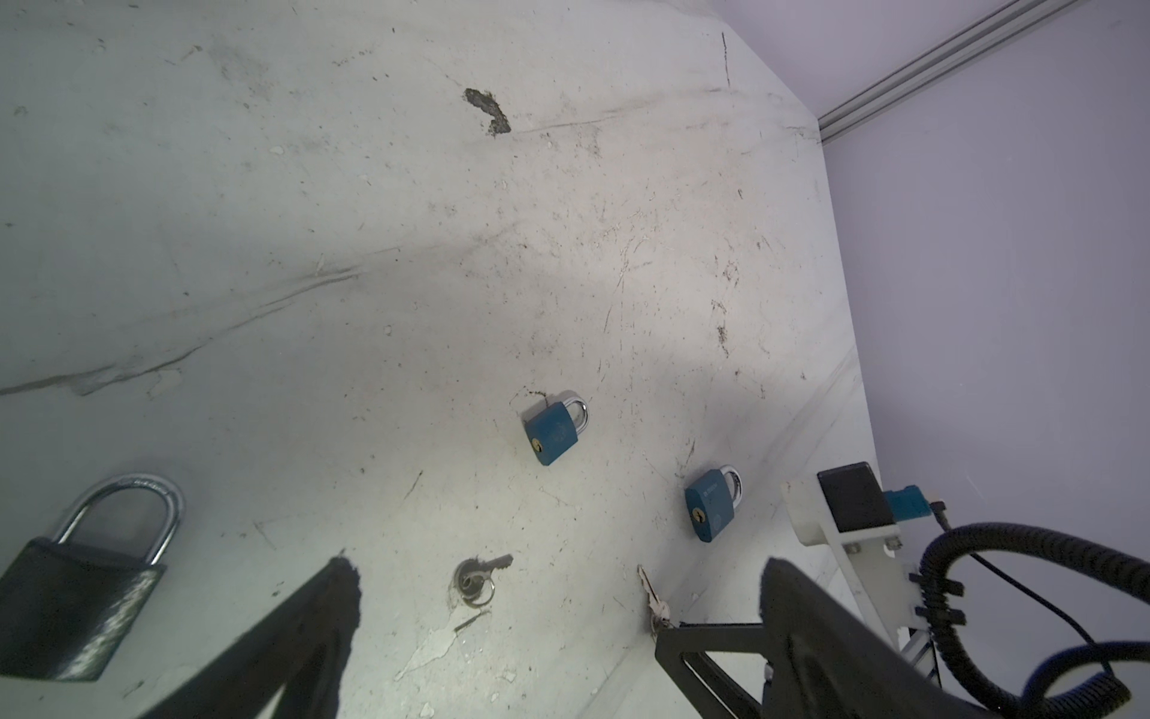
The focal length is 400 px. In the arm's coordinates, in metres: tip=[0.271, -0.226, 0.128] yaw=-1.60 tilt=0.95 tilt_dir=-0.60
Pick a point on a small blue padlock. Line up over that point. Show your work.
Small blue padlock: pixel (713, 503)
Spot straight below the gripper: (407, 539)
Gap right in the picture ≈ 0.210 m
Gap up in the picture ≈ 0.008 m
Picture right, in the arm's axes = (cos(yaw), sin(yaw)) = (cos(-1.60), sin(-1.60)) = (-0.029, -1.000)
Picture up, in the arm's axes = (-sin(yaw), cos(yaw)) = (1.000, -0.029)
Move = gap right × picture right + gap up × picture up = 0.210 × (-0.029, -1.000) + 0.008 × (1.000, -0.029) = (0.002, -0.210) m
Goal = tip + move = (0.271, -0.226) + (0.002, -0.210) = (0.273, -0.436) m
Distance to move = √(0.002² + (-0.210)²) = 0.210 m
Lined up before the move (within 0.02 m)? 0.210 ≥ 0.02, so no
